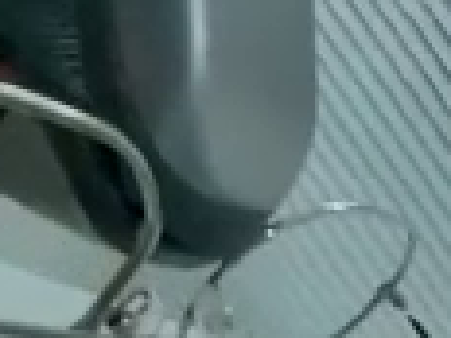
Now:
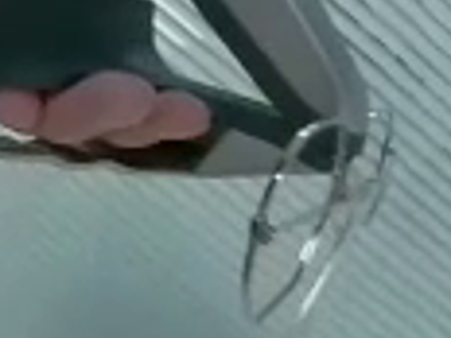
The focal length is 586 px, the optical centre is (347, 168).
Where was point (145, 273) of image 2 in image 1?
hidden
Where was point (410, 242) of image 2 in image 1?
out of view
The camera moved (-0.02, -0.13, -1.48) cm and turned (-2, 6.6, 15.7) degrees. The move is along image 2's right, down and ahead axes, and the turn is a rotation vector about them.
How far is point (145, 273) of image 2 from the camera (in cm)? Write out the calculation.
In image 1: hidden, so can't triangulate
Depth by eye ≈ 71.1 cm
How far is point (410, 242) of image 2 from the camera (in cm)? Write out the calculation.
In image 1: out of view, so can't triangulate
Depth by eye ≈ 73.6 cm
